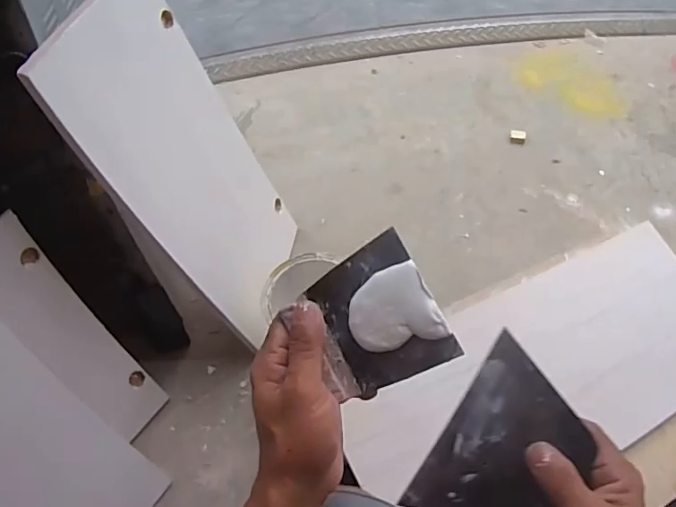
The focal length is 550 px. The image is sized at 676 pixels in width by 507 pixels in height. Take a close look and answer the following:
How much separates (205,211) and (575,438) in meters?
0.72

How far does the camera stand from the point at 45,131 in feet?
2.23

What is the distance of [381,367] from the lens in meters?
0.37

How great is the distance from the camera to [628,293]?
2.663 feet

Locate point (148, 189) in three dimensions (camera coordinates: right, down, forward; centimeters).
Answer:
(-27.7, -9.1, 76.3)

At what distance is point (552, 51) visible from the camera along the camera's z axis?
1.53m

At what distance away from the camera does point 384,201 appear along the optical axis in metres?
1.25

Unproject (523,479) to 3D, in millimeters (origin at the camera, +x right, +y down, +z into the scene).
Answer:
(119, 150, 326)

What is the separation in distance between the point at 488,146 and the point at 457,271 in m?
0.49

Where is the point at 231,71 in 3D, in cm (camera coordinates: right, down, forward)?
(-34.0, -55.6, 161.6)

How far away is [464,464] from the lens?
34.1cm

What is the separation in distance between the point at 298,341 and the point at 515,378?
14.3 cm

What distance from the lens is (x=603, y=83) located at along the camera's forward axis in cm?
144.2

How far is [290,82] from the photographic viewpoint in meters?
1.56

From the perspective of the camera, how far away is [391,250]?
1.212 feet
